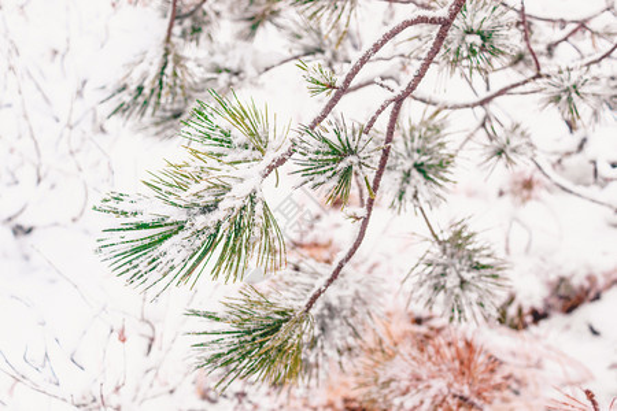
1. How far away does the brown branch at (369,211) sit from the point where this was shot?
Looks like 40.3 cm.
